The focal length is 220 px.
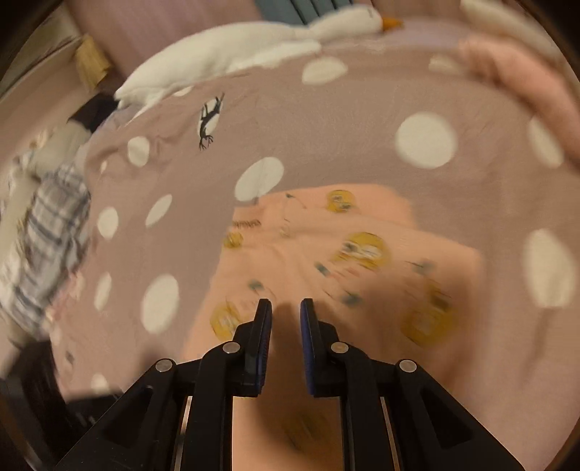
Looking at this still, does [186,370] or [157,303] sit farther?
[157,303]

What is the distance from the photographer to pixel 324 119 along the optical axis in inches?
9.24

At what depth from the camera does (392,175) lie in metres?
0.187

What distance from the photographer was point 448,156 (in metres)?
0.167

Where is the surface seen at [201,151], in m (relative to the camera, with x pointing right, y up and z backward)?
(-0.148, 0.163, -0.330)

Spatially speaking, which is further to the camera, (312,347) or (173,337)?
(173,337)

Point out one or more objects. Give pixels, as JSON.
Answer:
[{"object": "white goose plush", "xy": [236, 54]}, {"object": "plaid garment", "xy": [47, 232]}]

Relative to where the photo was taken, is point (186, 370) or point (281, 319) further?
point (281, 319)

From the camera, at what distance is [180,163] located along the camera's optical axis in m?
0.351

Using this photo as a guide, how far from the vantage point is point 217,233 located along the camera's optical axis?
23.6cm

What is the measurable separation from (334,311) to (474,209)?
0.146 metres

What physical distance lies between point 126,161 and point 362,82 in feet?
1.599

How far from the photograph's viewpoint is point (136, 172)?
0.380 metres

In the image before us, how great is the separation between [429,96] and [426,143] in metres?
0.073

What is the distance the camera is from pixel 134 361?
6.99 inches

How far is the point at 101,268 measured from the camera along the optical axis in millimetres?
327

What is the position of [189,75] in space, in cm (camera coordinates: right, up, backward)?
(-22.9, 39.5, -36.0)
